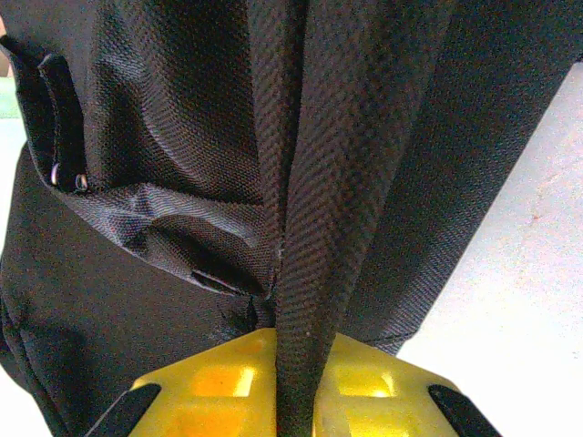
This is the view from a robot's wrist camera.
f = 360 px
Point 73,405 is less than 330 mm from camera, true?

yep

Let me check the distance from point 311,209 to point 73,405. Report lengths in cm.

around 24.7 cm

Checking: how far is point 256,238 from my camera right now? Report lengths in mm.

around 130 mm

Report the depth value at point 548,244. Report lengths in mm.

around 102 mm

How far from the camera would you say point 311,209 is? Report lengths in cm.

around 6.2 cm

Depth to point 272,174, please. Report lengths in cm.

around 7.0 cm

